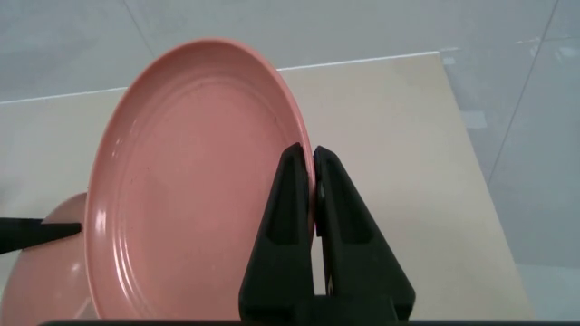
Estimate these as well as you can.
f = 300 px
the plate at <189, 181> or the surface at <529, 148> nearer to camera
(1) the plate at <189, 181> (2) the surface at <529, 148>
(1) the plate at <189, 181>
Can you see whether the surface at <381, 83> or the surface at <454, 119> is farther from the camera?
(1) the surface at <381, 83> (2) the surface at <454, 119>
(1) the surface at <381, 83>
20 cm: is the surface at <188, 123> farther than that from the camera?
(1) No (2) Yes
(1) No
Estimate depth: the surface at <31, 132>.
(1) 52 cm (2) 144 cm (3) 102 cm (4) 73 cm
(4) 73 cm
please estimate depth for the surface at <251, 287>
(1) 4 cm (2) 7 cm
(2) 7 cm
